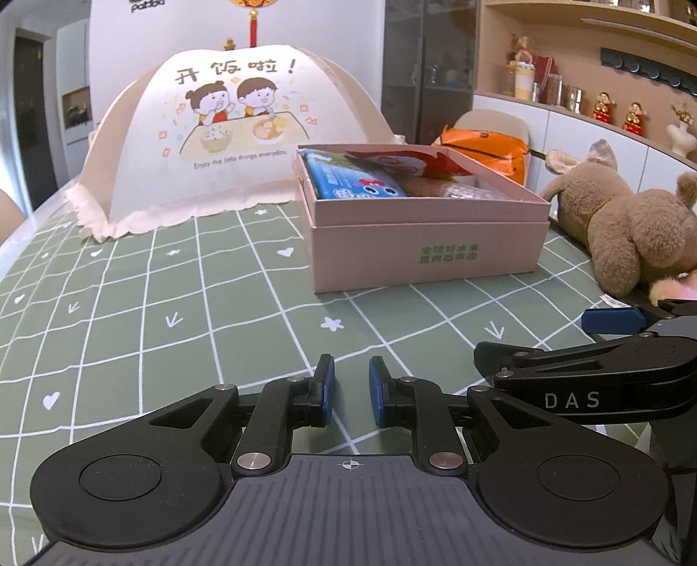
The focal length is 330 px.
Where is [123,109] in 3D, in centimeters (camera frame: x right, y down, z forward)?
(-47.4, -37.8, 48.6)

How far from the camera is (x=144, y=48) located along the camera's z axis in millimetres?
1158

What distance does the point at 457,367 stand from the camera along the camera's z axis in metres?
0.176

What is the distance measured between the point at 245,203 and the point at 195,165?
0.086 meters

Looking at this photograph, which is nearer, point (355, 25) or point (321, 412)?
point (321, 412)

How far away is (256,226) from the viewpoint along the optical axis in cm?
31.8

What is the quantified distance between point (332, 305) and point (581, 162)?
375 mm

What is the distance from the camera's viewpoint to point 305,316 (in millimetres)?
209

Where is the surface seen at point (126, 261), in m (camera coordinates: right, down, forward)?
(-0.215, -0.026, 0.262)

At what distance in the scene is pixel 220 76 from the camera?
1.167 feet

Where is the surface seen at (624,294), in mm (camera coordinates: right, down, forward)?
(261, 6, 228)

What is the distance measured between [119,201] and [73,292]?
156 millimetres

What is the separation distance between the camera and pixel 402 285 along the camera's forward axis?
242 millimetres

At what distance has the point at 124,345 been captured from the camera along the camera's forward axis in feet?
0.578

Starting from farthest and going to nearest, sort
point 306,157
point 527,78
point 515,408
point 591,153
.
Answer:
point 527,78
point 591,153
point 306,157
point 515,408

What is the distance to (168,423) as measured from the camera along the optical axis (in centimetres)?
7.2

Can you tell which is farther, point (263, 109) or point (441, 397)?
point (263, 109)

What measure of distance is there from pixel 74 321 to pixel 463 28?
5.859 ft

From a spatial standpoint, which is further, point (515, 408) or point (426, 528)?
point (515, 408)

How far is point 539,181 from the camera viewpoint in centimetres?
103.7

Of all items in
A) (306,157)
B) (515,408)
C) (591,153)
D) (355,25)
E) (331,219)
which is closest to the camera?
(515,408)

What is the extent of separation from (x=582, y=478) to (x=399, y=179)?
0.301m

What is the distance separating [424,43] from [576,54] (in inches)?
32.36
